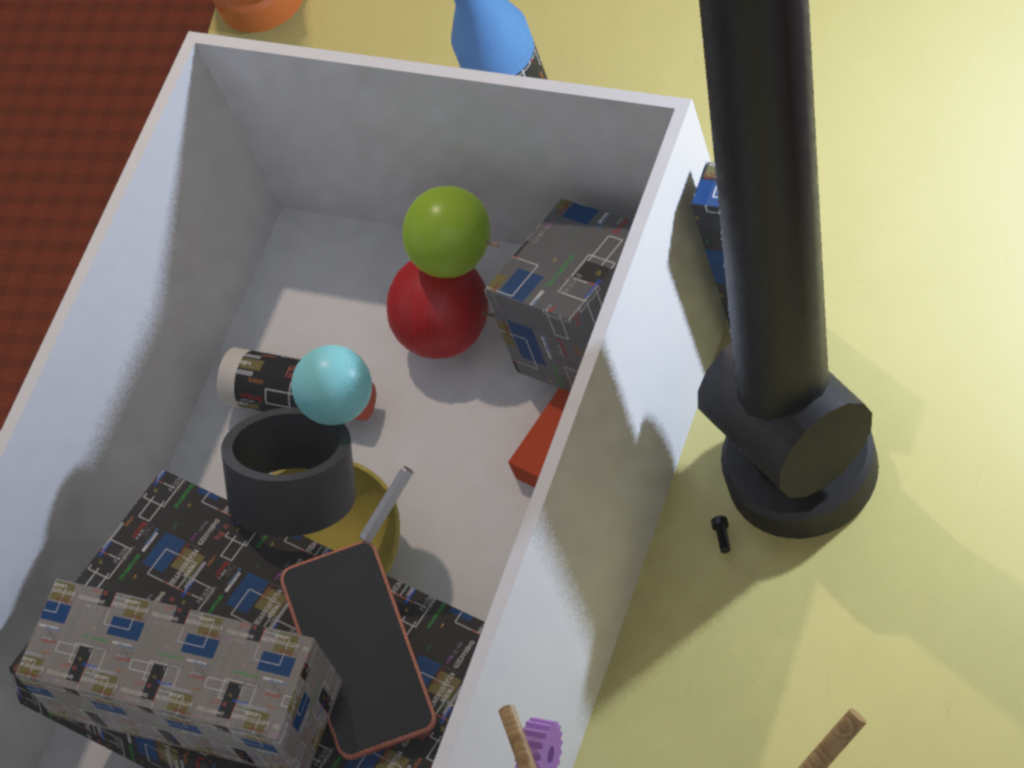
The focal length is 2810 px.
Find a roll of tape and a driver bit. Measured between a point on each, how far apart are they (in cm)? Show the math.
Roll of tape: at (287, 493), depth ~ 195.1 cm
Driver bit: at (386, 504), depth ~ 192.3 cm
Difference in the image plane ~ 7.0 cm
Depth difference = 195.1 - 192.3 = 2.8 cm
Total distance = sqrt(difference in the image plane**2 + depth difference**2) = sqrt(7.0**2 + 2.8**2) = 7.5 cm
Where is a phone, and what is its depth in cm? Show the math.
Position in the image: (360, 648)
Edge pixels: (323, 555), (391, 745)
Size in pixels = sqrt((391 - 323)**2 + (745 - 555)**2) = 202 px
True size ~ 14.3 cm
Distance = focal length * true size / size in pixels = 2810 * 14.3 / 202 = 198.9 cm
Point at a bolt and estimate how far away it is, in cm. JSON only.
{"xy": [721, 532], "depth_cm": 201.9}
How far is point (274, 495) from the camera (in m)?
1.952
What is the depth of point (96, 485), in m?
2.070
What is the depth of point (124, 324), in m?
2.069
